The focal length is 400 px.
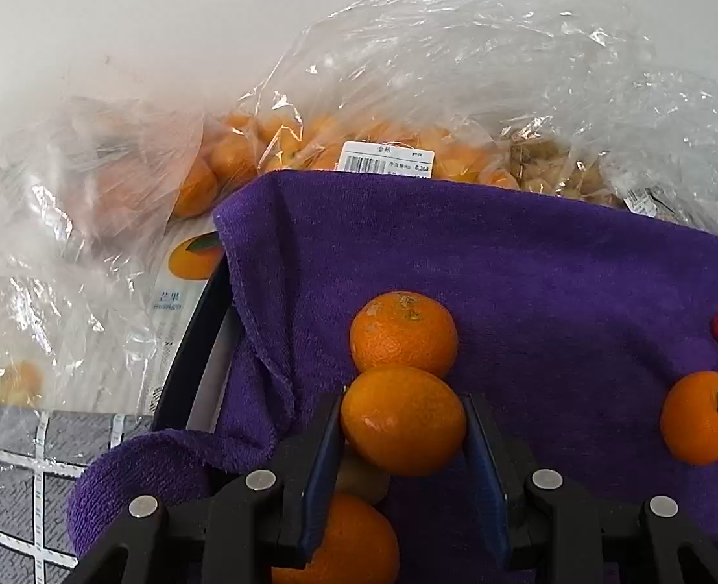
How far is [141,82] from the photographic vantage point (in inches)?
10.93

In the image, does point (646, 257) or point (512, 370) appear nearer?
point (512, 370)

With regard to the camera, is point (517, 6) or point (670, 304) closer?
point (670, 304)

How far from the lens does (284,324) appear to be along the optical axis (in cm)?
16.9

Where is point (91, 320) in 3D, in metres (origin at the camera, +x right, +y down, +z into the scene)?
(-0.128, 0.012, 0.159)

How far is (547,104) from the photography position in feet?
0.808

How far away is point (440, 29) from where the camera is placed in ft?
0.705

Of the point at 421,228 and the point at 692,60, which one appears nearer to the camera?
the point at 421,228

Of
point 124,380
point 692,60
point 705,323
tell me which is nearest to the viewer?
point 124,380

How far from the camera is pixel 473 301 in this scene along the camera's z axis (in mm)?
186

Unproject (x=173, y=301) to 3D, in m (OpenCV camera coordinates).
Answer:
(-0.097, 0.004, 0.191)

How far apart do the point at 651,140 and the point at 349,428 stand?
302mm

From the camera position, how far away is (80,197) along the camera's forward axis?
0.170 m

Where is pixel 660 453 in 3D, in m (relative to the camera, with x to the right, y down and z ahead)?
(0.129, 0.071, 0.126)

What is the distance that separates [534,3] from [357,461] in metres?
0.315

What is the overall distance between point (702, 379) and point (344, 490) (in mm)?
149

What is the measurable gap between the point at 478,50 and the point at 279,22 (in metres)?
0.153

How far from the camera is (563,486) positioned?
6.6 centimetres

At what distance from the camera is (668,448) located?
126 millimetres

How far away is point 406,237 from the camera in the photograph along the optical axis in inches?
8.07

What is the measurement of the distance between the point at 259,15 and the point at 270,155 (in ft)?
0.433

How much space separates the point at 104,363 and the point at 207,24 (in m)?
0.263

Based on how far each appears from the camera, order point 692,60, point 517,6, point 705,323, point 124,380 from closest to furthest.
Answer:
point 124,380 < point 705,323 < point 517,6 < point 692,60
